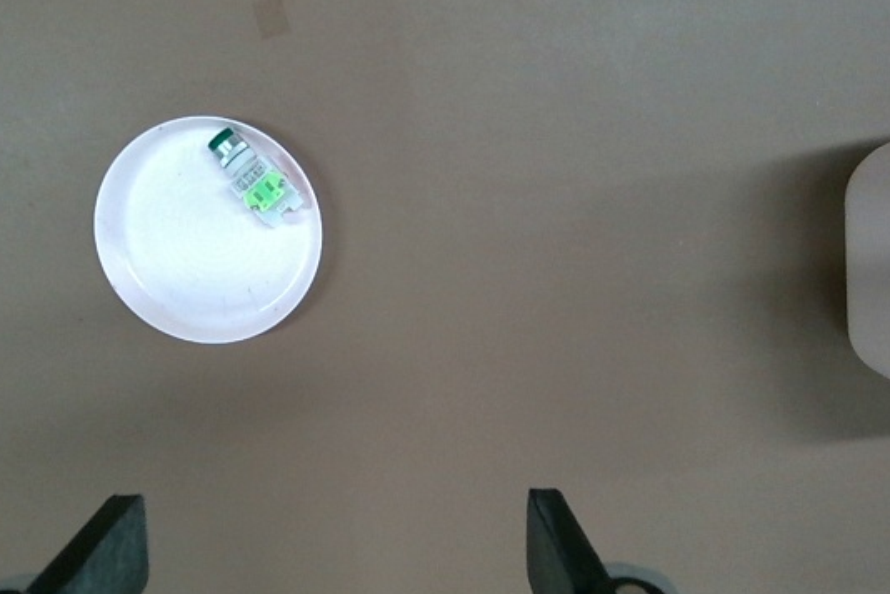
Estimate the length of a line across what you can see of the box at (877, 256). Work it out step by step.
Physical size ≈ 17.7 cm
Opposite edges: (877, 149), (877, 372)
Size in pixels = 372 - 149 = 223 px
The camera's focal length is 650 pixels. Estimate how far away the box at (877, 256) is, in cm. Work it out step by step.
Depth = focal length × physical size / size in pixels = 650 × 17.7 / 223 = 51.6 cm
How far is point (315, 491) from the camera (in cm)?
57.9
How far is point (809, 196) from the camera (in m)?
0.53
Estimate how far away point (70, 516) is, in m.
0.59
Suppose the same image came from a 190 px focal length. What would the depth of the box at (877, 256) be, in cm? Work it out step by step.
Depth = focal length × physical size / size in pixels = 190 × 17.7 / 223 = 15.1 cm
